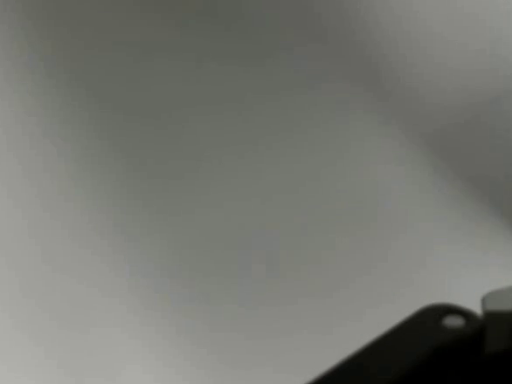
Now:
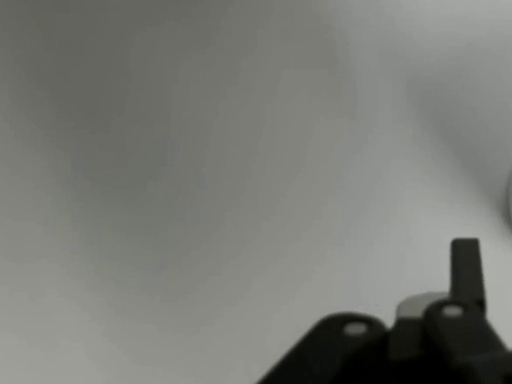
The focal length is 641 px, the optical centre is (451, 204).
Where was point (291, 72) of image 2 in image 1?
out of view
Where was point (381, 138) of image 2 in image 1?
out of view
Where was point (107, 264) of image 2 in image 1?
out of view
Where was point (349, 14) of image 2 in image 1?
out of view
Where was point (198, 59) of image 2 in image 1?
out of view
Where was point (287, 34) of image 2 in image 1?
out of view
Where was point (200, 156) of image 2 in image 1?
out of view
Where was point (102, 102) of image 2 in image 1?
out of view
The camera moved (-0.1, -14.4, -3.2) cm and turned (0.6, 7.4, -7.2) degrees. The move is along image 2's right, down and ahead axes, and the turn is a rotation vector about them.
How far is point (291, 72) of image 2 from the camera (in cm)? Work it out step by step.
In image 1: out of view, so can't triangulate
Depth by eye ≈ 24.4 cm
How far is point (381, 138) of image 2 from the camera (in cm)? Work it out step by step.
In image 1: out of view, so can't triangulate
Depth by eye ≈ 25.2 cm
